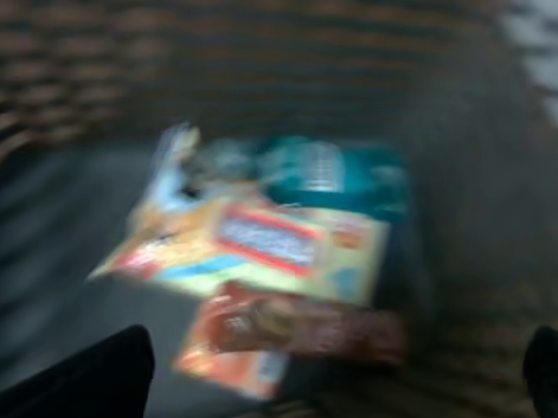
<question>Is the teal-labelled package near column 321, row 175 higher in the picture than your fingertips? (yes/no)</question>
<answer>yes</answer>
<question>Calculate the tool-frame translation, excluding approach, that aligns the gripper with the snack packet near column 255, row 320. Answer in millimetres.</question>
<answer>59 left and 124 down</answer>
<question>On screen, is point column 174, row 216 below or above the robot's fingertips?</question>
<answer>above</answer>
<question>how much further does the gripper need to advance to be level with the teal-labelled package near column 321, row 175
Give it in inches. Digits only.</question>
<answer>9.9</answer>
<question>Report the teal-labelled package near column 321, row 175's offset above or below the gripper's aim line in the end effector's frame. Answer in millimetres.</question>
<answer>48 down</answer>
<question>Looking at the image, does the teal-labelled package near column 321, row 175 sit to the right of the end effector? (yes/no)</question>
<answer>no</answer>
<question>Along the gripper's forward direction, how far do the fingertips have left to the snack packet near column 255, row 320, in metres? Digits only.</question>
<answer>0.150</answer>
